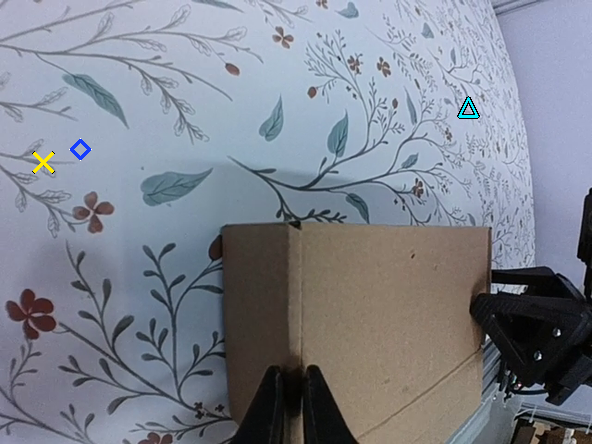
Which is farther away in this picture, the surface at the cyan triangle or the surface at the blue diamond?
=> The surface at the cyan triangle
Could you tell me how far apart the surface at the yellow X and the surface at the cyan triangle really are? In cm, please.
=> Approximately 38.7 cm
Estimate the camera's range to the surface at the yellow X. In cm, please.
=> Approximately 9.0 cm
